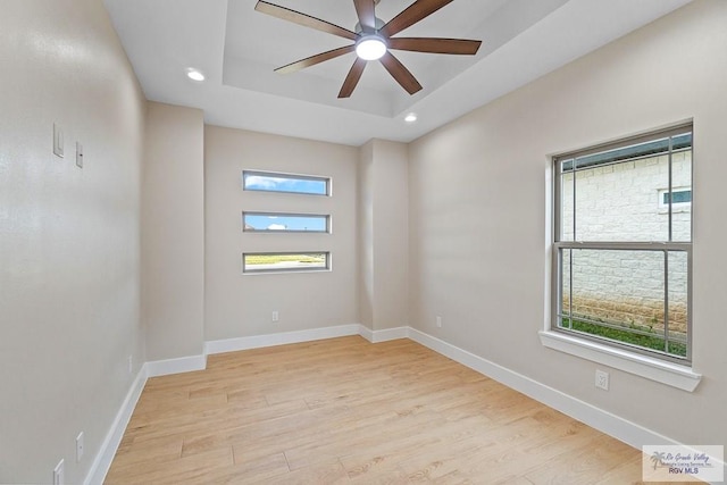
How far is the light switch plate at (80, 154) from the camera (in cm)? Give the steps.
Opposite edges: (78, 141), (79, 168)
Actual span ≈ 12.4 cm
Apparent span = √((79 - 78)² + (168 - 141)²) = 27 px
Focal length ≈ 320 px
Depth = focal length × actual span / apparent span = 320 × 12.4 / 27 = 147.0 cm
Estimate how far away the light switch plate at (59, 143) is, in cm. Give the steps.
Opposite edges: (57, 125), (58, 157)
Actual span ≈ 12.7 cm
Apparent span = √((58 - 57)² + (157 - 125)²) = 32 px
Depth = focal length × actual span / apparent span = 320 × 12.7 / 32 = 127.0 cm
